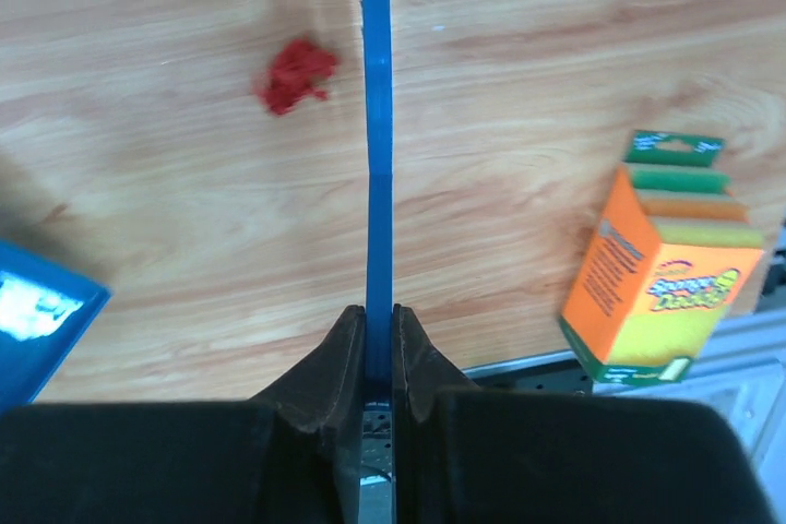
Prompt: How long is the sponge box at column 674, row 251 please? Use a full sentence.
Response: The length of the sponge box at column 674, row 251 is about 17.9 cm.

